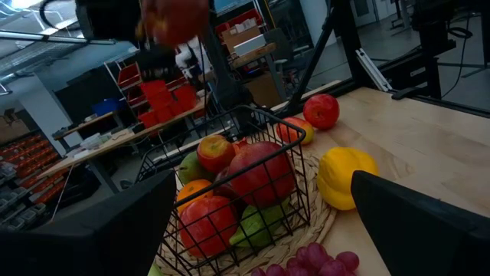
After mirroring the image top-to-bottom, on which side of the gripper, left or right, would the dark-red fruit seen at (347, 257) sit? Right.
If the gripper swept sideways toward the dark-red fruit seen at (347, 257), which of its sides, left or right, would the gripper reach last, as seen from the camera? Right.
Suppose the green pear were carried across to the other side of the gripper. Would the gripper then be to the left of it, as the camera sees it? Yes.
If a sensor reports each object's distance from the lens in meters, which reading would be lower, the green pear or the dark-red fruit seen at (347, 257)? The dark-red fruit.
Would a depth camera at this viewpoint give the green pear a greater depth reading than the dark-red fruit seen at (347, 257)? Yes.
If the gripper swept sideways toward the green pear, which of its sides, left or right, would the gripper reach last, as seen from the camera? Left.
